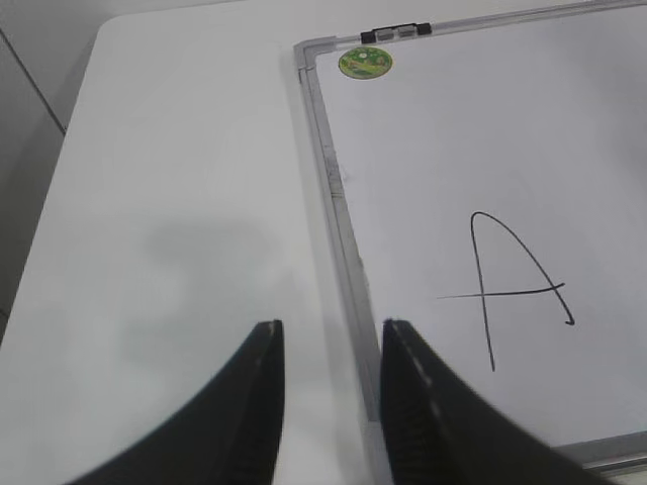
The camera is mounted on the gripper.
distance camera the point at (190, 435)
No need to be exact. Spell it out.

seven centimetres

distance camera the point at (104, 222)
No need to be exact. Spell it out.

forty-two centimetres

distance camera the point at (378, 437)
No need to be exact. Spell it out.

thirty centimetres

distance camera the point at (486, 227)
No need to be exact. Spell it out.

thirty-nine centimetres

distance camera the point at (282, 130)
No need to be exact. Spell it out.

forty-eight centimetres

